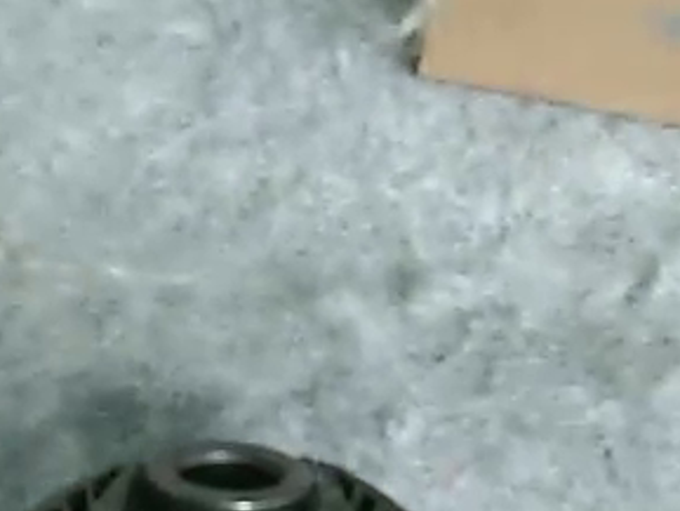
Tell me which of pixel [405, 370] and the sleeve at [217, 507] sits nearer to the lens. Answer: sleeve at [217, 507]
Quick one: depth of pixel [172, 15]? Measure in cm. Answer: 18.9
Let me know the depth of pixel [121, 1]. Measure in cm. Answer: 19.0
